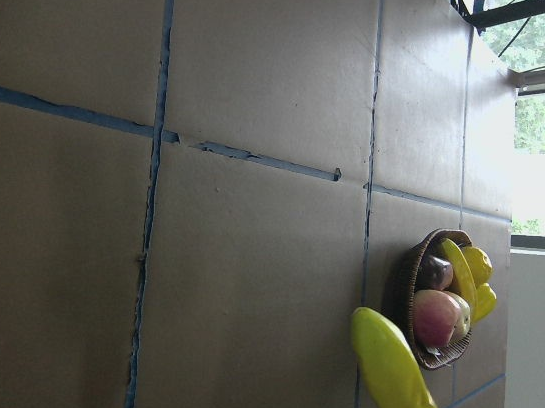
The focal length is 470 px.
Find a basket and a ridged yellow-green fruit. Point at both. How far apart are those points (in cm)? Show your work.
Basket: pixel (410, 264), depth ~ 71.9 cm
Ridged yellow-green fruit: pixel (463, 286), depth ~ 78.6 cm
Offset across the image ~ 12.6 cm
Depth offset = 78.6 - 71.9 = 6.7 cm
Straight-line distance = sqrt(offset across the image**2 + depth offset**2) = sqrt(12.6**2 + 6.7**2) = 14.3 cm
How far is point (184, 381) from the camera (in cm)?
43.6
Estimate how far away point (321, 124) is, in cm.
59.9
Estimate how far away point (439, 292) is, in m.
0.702
